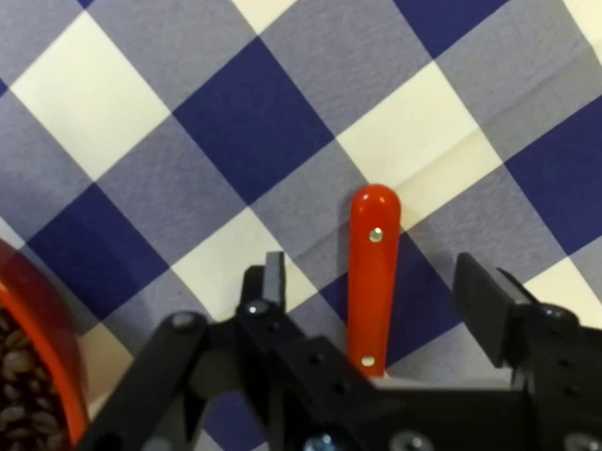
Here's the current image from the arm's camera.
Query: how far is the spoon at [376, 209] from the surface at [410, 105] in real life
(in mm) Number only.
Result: 39
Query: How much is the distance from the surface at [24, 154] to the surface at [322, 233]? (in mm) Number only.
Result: 119
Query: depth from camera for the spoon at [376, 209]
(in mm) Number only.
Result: 163
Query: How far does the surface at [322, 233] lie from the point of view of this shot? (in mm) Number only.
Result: 180
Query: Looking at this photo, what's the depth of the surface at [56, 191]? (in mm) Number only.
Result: 178
